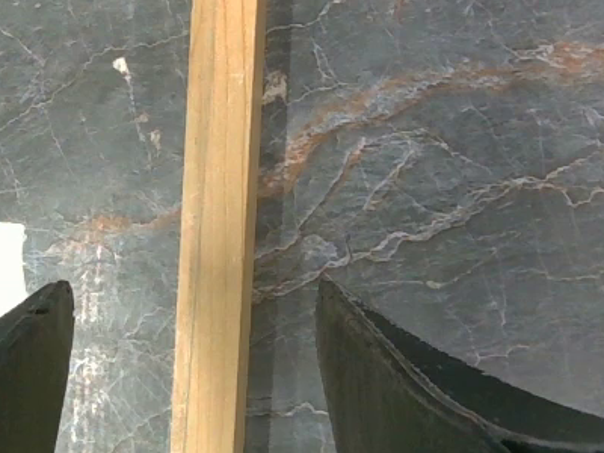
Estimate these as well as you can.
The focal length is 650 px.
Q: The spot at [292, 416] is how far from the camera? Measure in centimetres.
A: The spot at [292, 416] sits about 19.0 centimetres away.
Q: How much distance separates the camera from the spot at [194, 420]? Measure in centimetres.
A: About 18.2 centimetres.
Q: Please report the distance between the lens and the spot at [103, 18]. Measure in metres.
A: The spot at [103, 18] sits about 0.193 metres away.
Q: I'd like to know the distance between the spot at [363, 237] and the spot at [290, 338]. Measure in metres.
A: Straight line: 0.035 metres.
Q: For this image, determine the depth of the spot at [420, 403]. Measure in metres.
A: Somewhere near 0.084 metres.
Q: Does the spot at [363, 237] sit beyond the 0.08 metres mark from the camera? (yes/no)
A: yes
